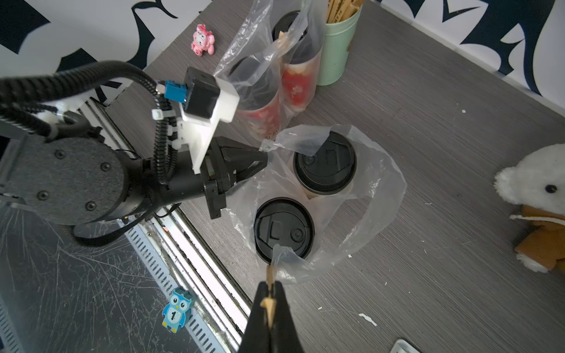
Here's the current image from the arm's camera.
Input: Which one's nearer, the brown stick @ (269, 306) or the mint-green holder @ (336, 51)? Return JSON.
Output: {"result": "brown stick"}
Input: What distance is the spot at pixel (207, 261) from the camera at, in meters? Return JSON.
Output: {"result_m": 0.453}
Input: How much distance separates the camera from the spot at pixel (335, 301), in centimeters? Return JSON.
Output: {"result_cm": 39.2}
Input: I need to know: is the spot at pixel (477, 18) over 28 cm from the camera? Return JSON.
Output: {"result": true}
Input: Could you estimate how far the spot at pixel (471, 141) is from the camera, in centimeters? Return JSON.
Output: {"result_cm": 41.4}
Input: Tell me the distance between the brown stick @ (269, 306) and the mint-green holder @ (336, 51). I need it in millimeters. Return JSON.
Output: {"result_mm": 451}
